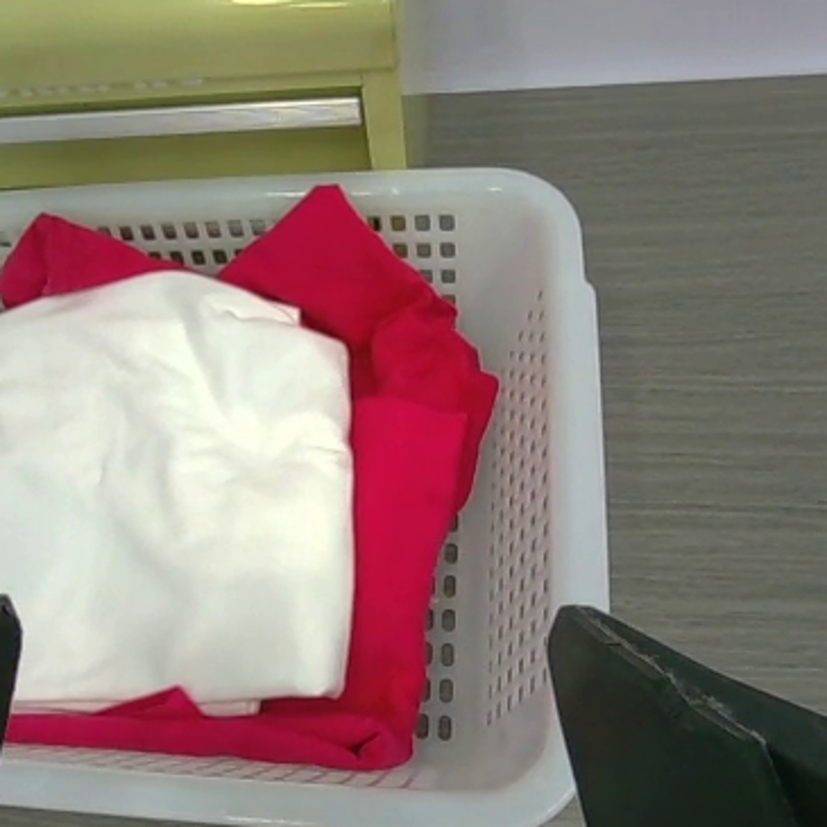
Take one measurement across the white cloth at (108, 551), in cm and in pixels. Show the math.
Real size ≈ 18.3 cm
Edges: (105, 705), (115, 284)
Size in the image = √((115 − 105)² + (705 − 284)²) = 421 px
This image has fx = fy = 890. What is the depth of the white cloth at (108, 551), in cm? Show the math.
Distance = focal length × real size / size in the image = 890 × 18.3 / 421 = 38.7 cm
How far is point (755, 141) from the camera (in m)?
0.487
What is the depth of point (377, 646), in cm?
35.4
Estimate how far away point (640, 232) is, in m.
0.472
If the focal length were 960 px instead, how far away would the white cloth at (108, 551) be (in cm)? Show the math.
Distance = focal length × real size / size in the image = 960 × 18.3 / 421 = 41.7 cm
